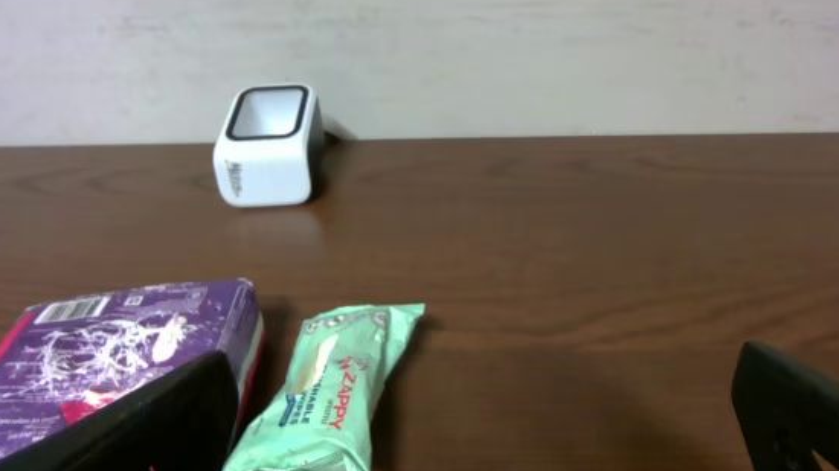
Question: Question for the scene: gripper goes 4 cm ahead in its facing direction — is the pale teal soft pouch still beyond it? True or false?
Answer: true

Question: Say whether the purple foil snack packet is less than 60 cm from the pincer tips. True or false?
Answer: true

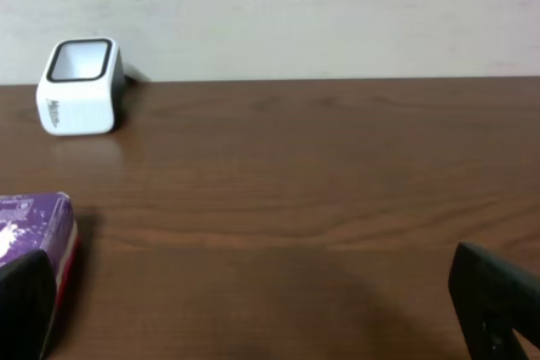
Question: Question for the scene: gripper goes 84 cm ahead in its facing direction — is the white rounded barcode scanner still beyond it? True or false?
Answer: false

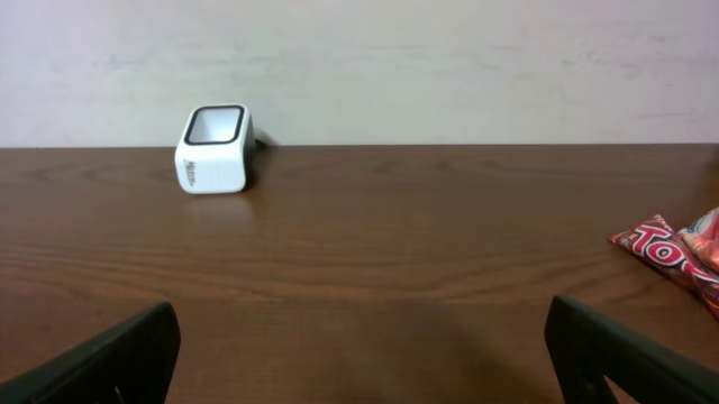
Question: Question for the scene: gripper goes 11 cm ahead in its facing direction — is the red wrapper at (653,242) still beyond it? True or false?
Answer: true

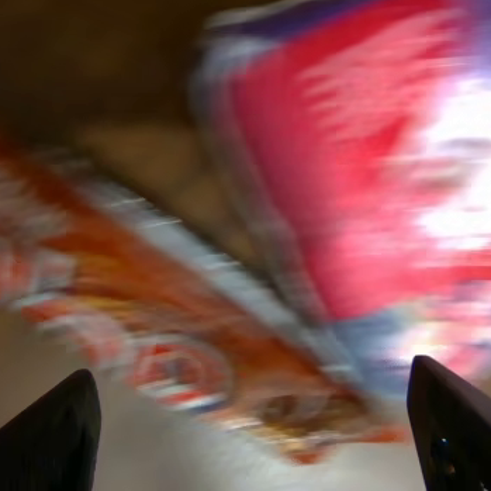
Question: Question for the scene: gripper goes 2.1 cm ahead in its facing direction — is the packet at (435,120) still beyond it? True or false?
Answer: true

